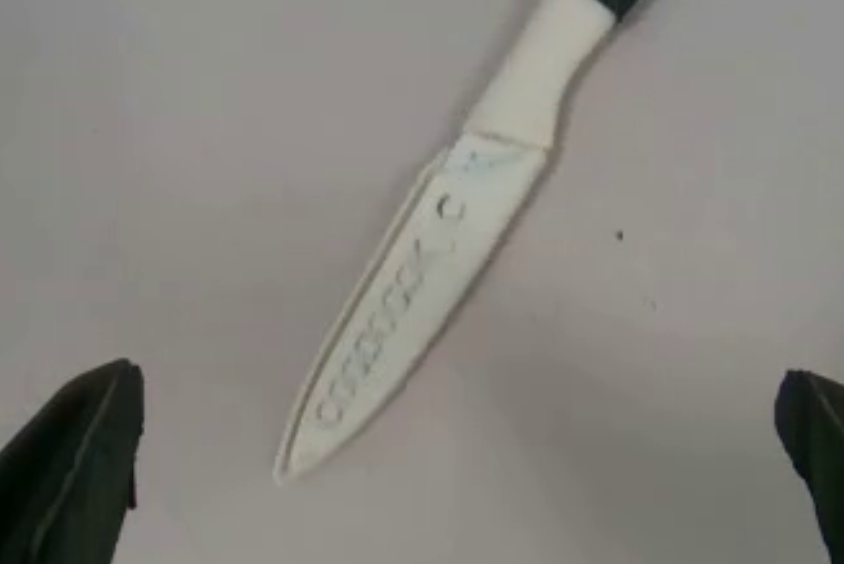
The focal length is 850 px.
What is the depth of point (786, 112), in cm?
23.4
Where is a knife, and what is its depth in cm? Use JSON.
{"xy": [433, 276], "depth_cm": 24.5}
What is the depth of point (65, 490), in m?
0.096
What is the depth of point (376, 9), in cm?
25.5
